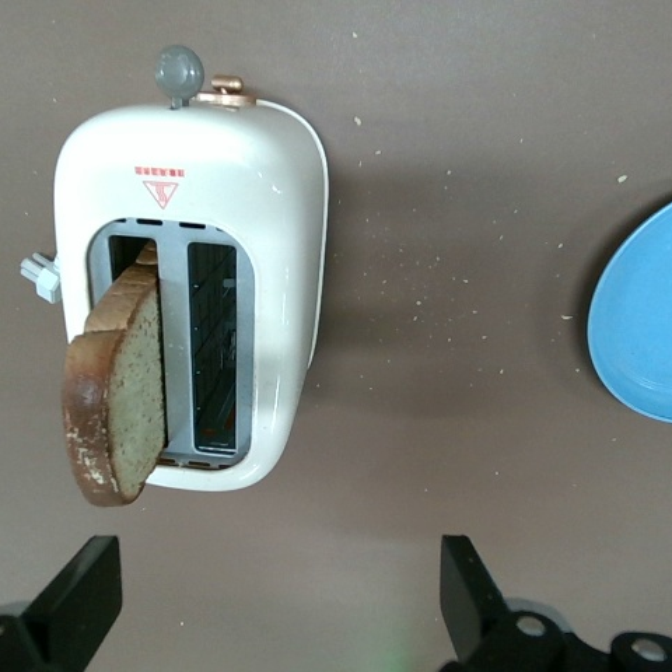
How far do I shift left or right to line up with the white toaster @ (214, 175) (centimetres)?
That's 3.7 centimetres left.

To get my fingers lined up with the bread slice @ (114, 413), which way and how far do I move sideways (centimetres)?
Just about 7.9 centimetres left.

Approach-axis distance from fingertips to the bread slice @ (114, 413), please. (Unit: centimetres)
7.7 centimetres ahead.

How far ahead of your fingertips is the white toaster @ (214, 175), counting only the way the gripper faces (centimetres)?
Around 10.1 centimetres to go.

